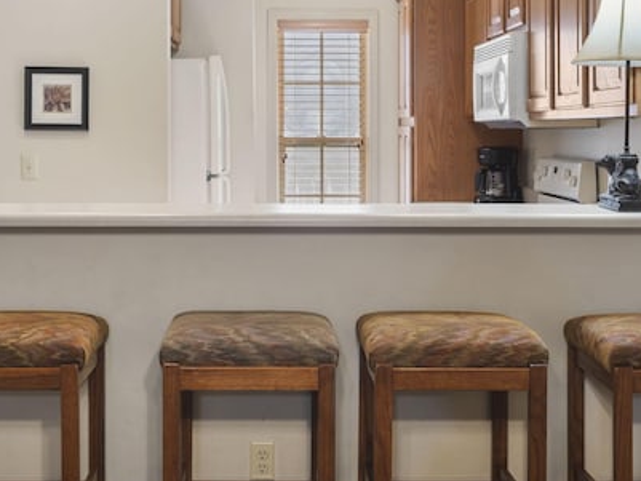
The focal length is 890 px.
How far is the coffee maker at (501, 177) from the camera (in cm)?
484.8
